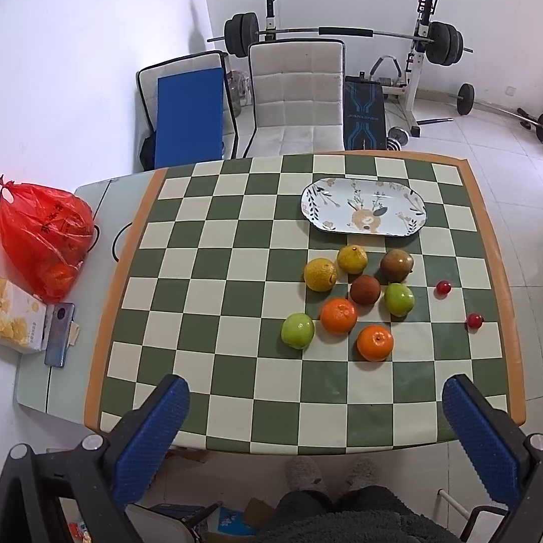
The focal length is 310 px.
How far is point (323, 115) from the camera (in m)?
1.246
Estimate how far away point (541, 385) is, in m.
1.161
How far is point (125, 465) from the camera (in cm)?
6.6
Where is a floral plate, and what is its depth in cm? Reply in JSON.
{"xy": [336, 204], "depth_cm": 67.8}
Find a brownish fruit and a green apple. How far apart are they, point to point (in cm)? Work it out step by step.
Brownish fruit: at (363, 291), depth: about 53.9 cm
Green apple: at (297, 329), depth: about 51.4 cm
Difference across the image: about 13.3 cm
Depth difference = 53.9 - 51.4 = 2.5 cm
Total distance = sqrt(difference across the image^2 + depth difference^2) = sqrt(13.3^2 + 2.5^2) = 13.5 cm
